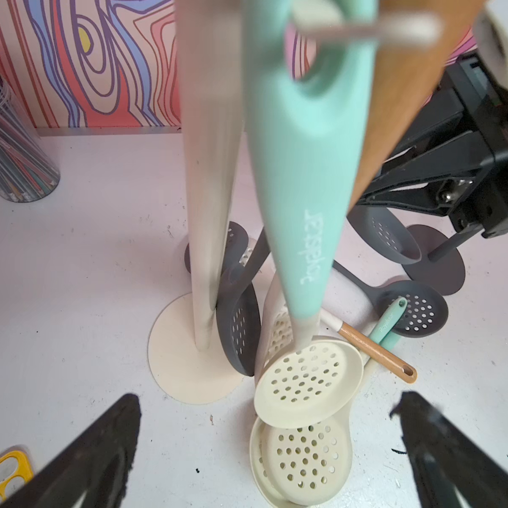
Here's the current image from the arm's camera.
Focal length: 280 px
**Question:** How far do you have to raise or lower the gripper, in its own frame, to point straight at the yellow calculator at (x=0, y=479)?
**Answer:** Down by 23.3 centimeters.

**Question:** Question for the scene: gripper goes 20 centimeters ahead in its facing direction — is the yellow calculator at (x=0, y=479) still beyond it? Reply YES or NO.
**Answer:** NO.

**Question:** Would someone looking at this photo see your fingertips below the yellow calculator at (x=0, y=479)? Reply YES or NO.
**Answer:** NO.

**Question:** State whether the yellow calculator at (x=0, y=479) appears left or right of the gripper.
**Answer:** left

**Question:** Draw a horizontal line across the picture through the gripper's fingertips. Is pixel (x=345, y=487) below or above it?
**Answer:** Below.

